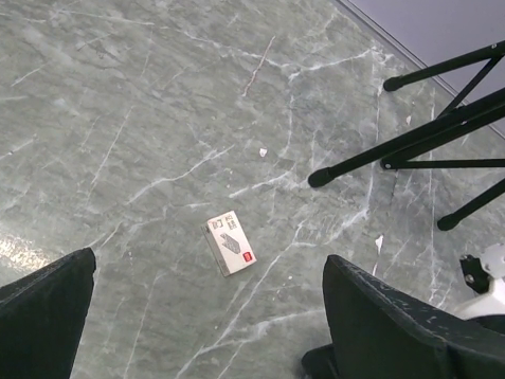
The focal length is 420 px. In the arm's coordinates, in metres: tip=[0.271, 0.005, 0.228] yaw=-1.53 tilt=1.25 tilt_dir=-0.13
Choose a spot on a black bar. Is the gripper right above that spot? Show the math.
Black bar: at (464, 60)
Going straight down, the gripper lands at: (97, 310)
Error right in the picture ≈ 0.292 m
Error up in the picture ≈ 0.236 m
Picture right, in the arm's axes = (cos(yaw), sin(yaw)) = (cos(-1.53), sin(-1.53)) = (0.041, -0.999)
Picture up, in the arm's axes = (-sin(yaw), cos(yaw)) = (0.999, 0.041)
Move = error right × picture right + error up × picture up = 0.292 × (0.041, -0.999) + 0.236 × (0.999, 0.041) = (0.248, -0.282) m
New position = tip + move = (0.271, 0.005) + (0.248, -0.282) = (0.519, -0.277) m
Distance to move = √(0.248² + (-0.282)²) = 0.376 m
Lined up (within 0.02 m)? 0.376 ≥ 0.02, so no
